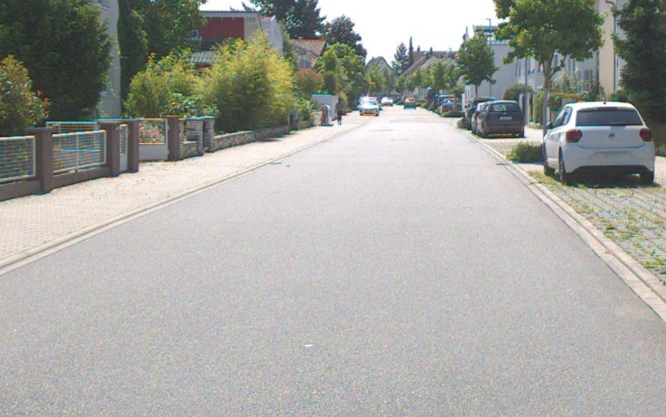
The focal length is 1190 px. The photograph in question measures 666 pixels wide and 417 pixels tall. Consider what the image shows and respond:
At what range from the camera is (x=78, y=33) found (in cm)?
3062

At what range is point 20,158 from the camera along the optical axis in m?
21.3

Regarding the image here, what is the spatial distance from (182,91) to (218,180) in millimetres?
21038

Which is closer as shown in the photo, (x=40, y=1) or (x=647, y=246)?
(x=647, y=246)

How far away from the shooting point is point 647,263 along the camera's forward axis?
11.1m

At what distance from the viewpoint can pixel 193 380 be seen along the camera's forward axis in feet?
22.2

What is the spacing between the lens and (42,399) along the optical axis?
648 centimetres

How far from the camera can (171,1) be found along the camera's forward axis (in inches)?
2062

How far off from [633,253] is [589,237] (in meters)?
1.63

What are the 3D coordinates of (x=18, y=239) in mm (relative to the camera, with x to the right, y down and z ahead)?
(-3526, 322, 13695)

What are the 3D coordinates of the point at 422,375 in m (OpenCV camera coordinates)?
(0.52, 0.91, 6.90)

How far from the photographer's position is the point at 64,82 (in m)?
30.7

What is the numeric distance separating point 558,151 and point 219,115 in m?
21.2

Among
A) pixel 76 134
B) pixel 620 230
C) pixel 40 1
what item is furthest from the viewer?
pixel 40 1

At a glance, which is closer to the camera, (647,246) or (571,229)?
(647,246)

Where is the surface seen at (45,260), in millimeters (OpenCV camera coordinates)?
(-2889, 488, 12278)

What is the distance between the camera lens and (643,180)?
71.1 ft

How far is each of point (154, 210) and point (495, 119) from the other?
107ft

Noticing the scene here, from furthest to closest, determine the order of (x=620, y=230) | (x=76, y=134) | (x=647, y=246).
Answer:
(x=76, y=134) > (x=620, y=230) > (x=647, y=246)

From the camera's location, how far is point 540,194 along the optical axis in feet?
64.7

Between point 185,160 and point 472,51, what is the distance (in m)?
41.5

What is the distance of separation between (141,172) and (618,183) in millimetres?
10014
